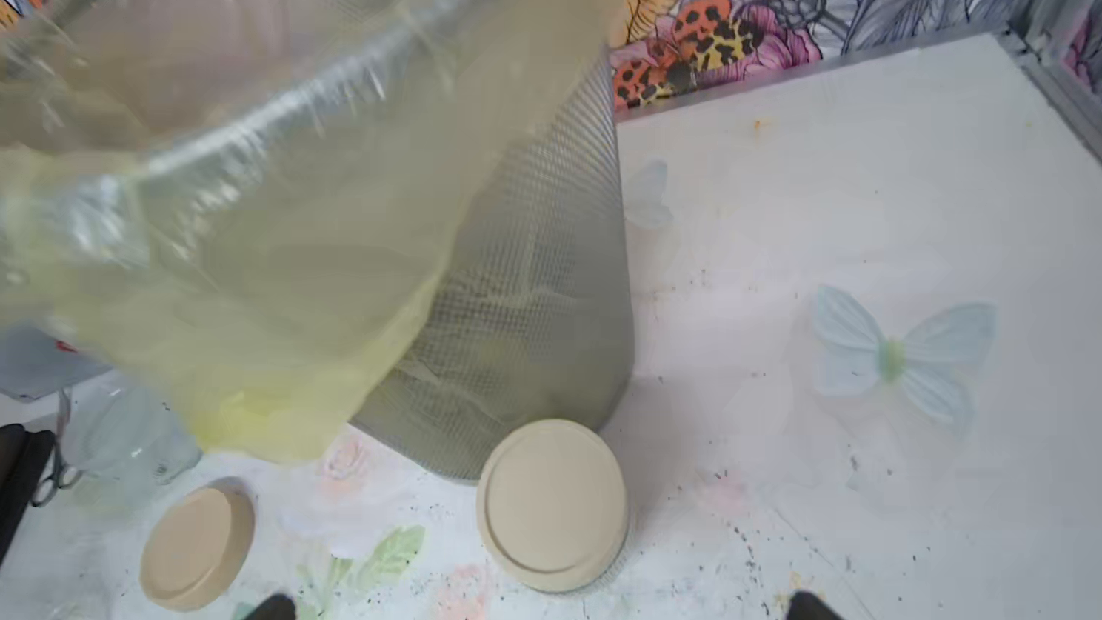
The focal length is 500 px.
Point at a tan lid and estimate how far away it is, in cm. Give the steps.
Location: (554, 512)
Edge pixels: (478, 515), (627, 496)
Size in pixels = sqrt((627 - 478)**2 + (515 - 496)**2) = 150 px
Real size ~ 8.2 cm
Distance = focal length * real size / size in pixels = 500 * 8.2 / 150 = 27.3 cm
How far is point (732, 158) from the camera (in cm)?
45.6
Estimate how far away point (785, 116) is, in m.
0.466
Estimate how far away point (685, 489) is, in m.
0.318
